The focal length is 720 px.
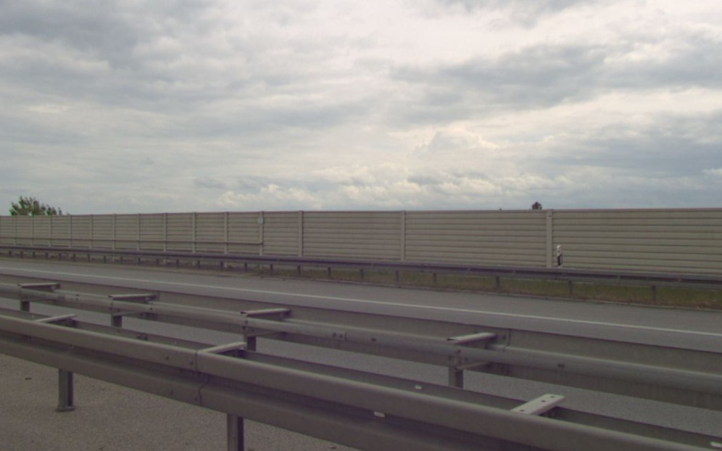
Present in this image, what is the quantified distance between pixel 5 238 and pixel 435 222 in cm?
2830

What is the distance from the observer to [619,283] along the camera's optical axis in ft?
56.3

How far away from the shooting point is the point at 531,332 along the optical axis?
11136 mm

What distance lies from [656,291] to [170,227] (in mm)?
19571

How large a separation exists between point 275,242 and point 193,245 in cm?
478

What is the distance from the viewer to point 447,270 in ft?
66.2

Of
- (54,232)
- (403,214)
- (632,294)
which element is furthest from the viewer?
(54,232)

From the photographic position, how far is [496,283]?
20.5 m

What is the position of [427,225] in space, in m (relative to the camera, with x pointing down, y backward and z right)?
(-0.03, -22.84, 2.06)

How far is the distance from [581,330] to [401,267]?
9967 millimetres

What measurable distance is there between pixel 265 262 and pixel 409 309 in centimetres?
1077

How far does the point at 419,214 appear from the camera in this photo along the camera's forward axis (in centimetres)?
2300

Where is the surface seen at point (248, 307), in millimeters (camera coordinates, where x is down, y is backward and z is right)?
(1593, -14546, -2282)

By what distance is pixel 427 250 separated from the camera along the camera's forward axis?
22829mm

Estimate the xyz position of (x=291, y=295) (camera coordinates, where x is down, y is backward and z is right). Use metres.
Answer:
(1.71, -18.11, -1.76)

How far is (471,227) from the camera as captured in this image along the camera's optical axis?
21810 mm

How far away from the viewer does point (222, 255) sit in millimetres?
28044

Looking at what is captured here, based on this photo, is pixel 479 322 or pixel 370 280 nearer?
pixel 479 322

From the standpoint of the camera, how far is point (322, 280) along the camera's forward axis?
23343mm

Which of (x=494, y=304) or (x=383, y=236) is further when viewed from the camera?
(x=383, y=236)

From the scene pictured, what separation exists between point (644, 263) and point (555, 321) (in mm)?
6973

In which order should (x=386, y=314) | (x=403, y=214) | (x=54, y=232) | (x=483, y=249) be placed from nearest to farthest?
1. (x=386, y=314)
2. (x=483, y=249)
3. (x=403, y=214)
4. (x=54, y=232)

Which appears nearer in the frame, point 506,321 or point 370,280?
point 506,321
